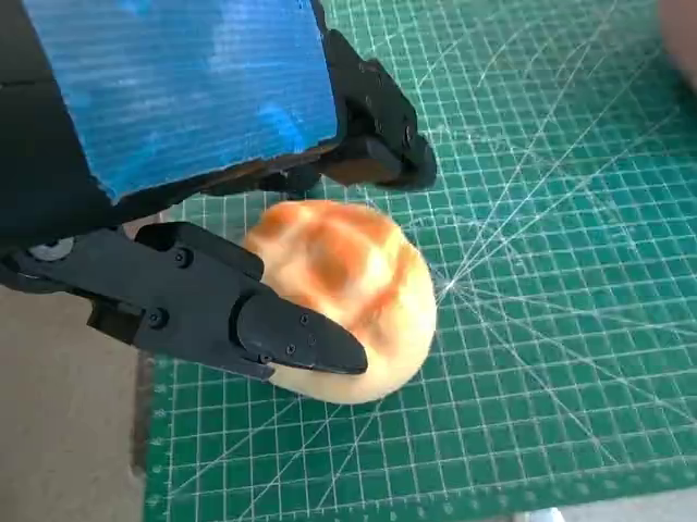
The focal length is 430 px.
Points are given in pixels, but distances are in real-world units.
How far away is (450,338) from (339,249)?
0.066m

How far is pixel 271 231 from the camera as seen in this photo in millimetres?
149

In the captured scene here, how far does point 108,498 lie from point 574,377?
18.0 centimetres

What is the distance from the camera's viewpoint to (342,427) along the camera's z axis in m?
0.159

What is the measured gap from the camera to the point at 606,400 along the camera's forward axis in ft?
0.534

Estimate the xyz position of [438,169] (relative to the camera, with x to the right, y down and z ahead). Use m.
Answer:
(0.045, -0.047, 0.212)

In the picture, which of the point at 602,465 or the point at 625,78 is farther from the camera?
the point at 625,78

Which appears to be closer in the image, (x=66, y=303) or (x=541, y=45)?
(x=66, y=303)

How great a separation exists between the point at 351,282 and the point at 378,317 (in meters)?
0.014

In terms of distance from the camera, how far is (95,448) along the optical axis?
6.26 inches

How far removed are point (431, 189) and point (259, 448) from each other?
13.6 cm

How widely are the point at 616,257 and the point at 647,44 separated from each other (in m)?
0.156

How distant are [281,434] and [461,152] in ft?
0.515

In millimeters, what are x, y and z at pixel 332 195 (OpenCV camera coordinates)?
(-7, -33, 205)

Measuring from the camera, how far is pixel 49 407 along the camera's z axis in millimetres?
165

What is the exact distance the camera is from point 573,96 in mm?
235

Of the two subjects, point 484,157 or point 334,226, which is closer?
point 334,226

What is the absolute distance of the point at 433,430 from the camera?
158mm

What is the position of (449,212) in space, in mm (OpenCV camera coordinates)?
(48, -24, 201)

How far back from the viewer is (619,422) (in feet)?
0.522

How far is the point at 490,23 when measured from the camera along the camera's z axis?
0.263 m
